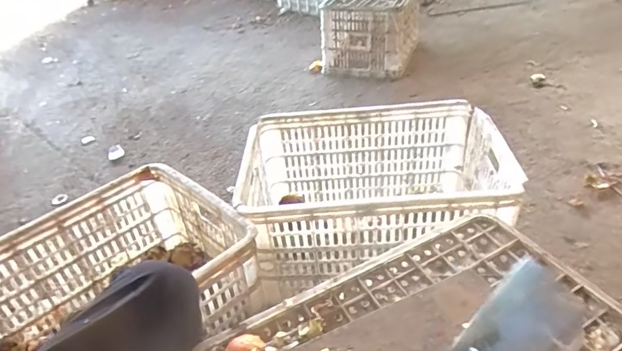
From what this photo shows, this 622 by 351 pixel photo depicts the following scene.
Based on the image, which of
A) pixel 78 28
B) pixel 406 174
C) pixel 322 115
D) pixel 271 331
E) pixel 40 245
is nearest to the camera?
pixel 271 331

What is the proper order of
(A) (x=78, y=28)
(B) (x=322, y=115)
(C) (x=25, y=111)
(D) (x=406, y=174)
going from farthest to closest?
(A) (x=78, y=28)
(C) (x=25, y=111)
(D) (x=406, y=174)
(B) (x=322, y=115)

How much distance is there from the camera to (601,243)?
3.213 feet

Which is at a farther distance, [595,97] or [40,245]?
[595,97]

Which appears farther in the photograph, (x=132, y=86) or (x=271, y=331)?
(x=132, y=86)

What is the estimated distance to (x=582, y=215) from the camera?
1002 millimetres

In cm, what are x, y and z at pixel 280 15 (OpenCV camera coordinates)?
(-8.7, -44.9, 120.6)

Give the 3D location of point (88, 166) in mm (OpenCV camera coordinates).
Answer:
(-587, -24, 1132)

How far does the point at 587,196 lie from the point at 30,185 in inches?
53.62

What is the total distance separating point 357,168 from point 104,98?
0.784 metres

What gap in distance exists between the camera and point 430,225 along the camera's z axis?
745 mm

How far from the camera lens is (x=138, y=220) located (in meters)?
0.813

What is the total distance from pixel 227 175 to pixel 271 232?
418mm

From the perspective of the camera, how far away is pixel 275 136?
2.999 feet

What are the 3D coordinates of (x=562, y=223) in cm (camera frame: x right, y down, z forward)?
(59.4, 11.3, 101.4)

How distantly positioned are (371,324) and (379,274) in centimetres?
8.5

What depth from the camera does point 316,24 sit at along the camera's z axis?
1236 mm

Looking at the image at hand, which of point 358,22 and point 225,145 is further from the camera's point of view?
point 358,22

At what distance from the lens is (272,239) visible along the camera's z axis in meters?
0.750

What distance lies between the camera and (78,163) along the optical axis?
1.132 meters

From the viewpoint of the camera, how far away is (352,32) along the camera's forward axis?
1.322 metres

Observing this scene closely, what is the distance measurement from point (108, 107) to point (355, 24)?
787mm

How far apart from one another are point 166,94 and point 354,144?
69.1 cm
